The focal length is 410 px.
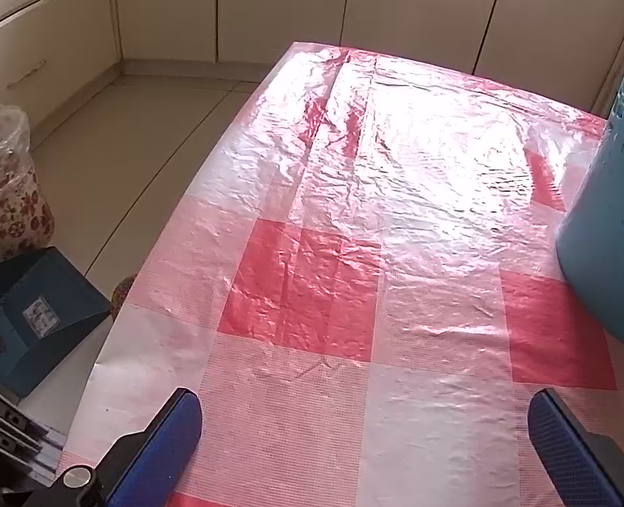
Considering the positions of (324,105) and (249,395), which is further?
(324,105)

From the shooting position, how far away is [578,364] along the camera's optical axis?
13.8 cm

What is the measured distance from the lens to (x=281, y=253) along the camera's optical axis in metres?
0.16

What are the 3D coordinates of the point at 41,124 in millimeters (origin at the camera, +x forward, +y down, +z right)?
(943, -378, -792)

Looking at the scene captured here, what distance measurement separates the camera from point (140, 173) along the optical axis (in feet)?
2.94

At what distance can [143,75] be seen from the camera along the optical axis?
121.3cm

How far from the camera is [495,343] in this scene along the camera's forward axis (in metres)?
0.14

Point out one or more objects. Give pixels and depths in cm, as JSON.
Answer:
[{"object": "desk", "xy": [365, 311], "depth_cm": 14.9}]

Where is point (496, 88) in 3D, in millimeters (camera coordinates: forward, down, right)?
(302, -145, 153)

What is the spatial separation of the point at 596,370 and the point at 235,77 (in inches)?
48.99

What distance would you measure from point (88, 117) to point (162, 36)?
0.34m

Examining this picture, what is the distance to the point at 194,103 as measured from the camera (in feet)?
3.61

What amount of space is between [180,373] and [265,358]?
3.0cm

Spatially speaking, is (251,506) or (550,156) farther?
(550,156)

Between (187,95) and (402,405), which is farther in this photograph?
(187,95)

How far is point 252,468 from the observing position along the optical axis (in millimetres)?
108

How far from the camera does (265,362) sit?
5.20 inches

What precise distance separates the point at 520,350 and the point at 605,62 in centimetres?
111.7
